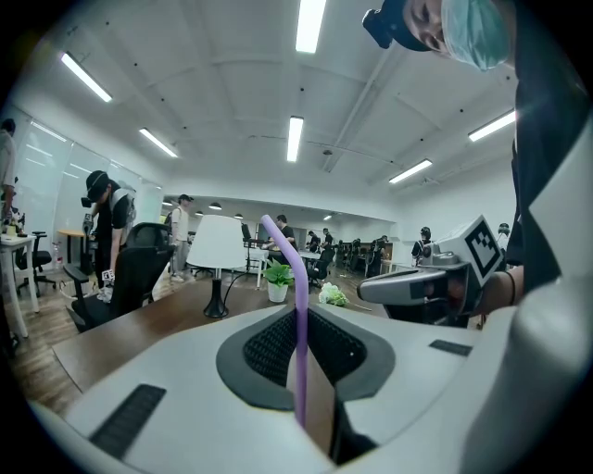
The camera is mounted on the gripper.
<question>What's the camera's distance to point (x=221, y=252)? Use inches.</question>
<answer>About 16.8 inches.</answer>
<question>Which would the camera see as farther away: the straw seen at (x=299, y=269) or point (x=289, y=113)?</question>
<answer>Point (x=289, y=113).</answer>
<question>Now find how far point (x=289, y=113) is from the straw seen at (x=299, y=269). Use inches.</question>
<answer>About 137.3 inches.</answer>
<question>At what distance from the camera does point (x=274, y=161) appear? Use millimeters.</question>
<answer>About 3944 millimeters.</answer>
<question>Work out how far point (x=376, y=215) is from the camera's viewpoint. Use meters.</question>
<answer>About 4.284 meters.</answer>
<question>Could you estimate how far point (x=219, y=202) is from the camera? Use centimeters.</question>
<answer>About 496.1 centimeters.</answer>
